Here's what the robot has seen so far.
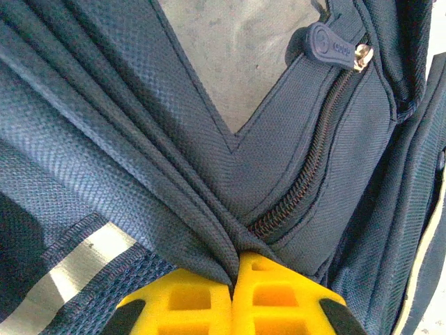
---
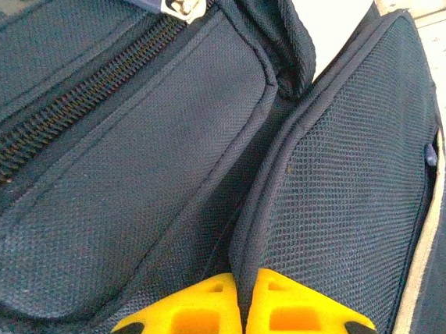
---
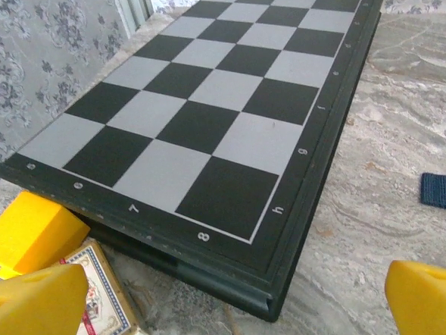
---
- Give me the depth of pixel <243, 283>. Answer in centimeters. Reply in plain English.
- It's 12.0 centimeters away.
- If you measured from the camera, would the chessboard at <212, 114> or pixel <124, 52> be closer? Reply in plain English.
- The chessboard at <212, 114> is the nearer one.
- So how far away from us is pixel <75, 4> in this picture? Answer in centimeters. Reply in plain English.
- Estimated at 34.8 centimeters.
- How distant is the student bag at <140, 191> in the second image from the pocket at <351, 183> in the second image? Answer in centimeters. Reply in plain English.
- I'd say 8.3 centimeters.
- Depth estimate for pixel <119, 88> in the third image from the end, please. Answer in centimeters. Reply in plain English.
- 7.1 centimeters.
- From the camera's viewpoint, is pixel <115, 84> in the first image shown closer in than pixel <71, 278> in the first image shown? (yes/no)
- Yes.
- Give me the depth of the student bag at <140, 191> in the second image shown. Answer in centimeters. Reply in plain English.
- The student bag at <140, 191> in the second image shown sits about 9.0 centimeters away.
